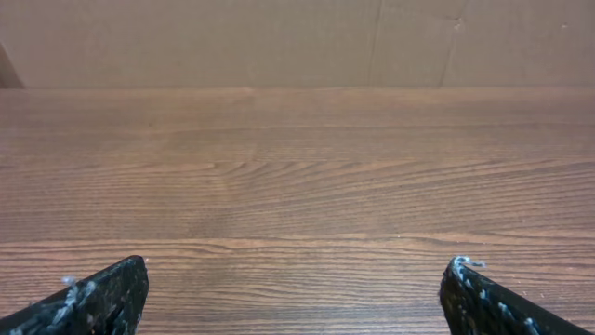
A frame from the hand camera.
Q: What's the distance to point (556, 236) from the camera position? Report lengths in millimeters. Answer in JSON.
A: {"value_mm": 289}
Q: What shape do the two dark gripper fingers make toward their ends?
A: They are long and narrow, with rounded tips.
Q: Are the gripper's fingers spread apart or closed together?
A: Spread apart
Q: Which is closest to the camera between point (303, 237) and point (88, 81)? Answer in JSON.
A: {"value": "point (303, 237)"}
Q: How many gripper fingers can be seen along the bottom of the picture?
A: Two
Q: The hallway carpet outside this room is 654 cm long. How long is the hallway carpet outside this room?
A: The hallway carpet is 654 cm long.
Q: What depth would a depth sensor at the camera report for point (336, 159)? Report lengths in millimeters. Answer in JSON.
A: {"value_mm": 391}
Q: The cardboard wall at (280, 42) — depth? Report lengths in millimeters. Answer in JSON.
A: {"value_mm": 545}
